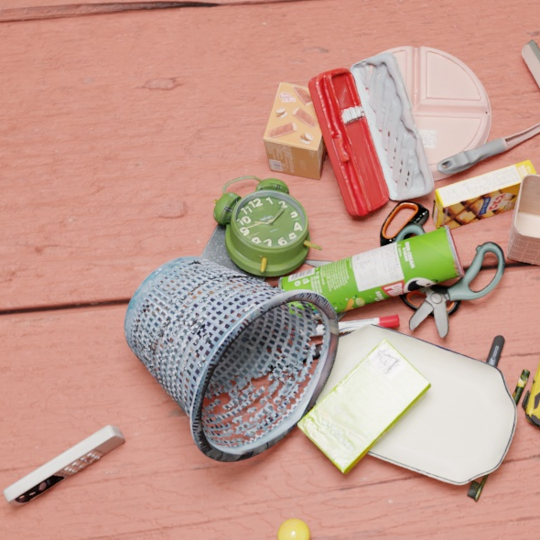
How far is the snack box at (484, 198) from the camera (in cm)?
116.5
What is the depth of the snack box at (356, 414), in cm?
105.4
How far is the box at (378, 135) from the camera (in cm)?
113.9
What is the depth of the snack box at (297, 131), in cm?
118.7
